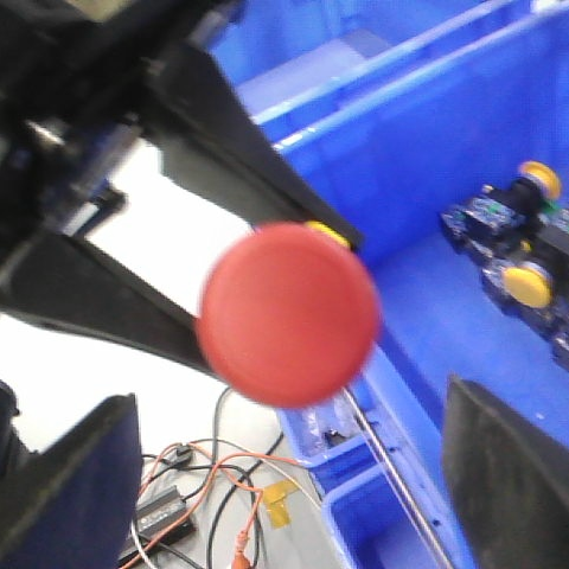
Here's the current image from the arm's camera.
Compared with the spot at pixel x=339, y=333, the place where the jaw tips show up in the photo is lower.
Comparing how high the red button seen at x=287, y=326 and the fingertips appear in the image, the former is higher.
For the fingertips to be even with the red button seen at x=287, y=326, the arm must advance 0.4 inches.
